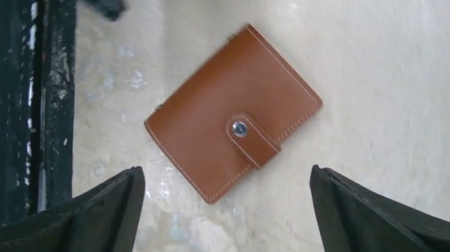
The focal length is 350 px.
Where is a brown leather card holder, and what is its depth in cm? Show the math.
Location: (220, 126)
Edges: (177, 167), (287, 64)
Size in the image = sqrt((287 - 177)^2 + (167 - 64)^2) = 151 px
Actual size: about 10.2 cm
Depth = focal length * actual size / size in the image = 350 * 10.2 / 151 = 23.6 cm
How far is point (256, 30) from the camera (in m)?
0.252
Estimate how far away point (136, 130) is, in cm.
26.5
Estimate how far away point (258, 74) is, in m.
0.230
